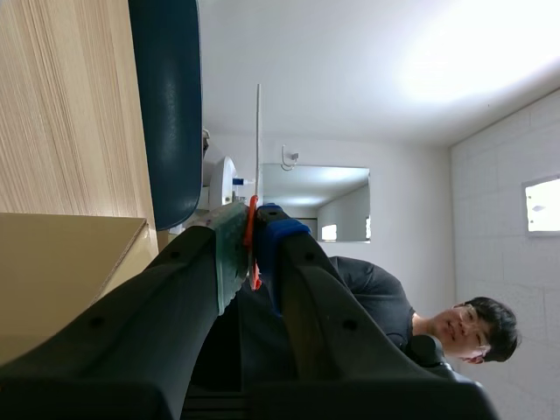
[request] the surface at (229, 165) vs the surface at (29, 182), which is further away
A. the surface at (229, 165)
B. the surface at (29, 182)
[reply] A
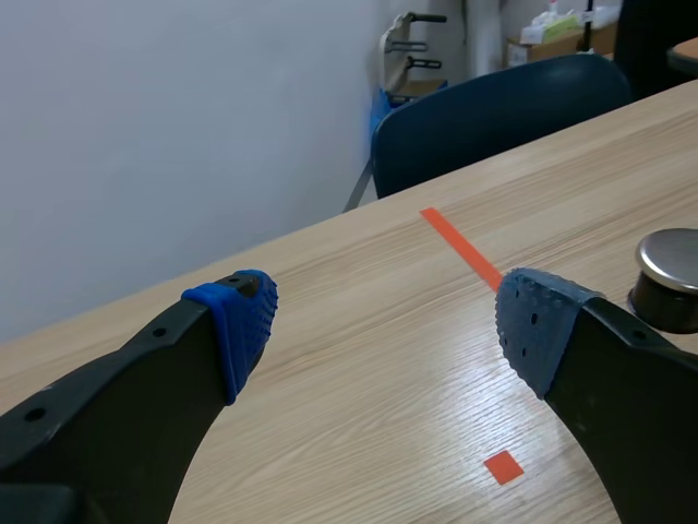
[request] the surface at (680, 331) vs the surface at (322, 308), which is further away
A. the surface at (680, 331)
B. the surface at (322, 308)
[reply] B
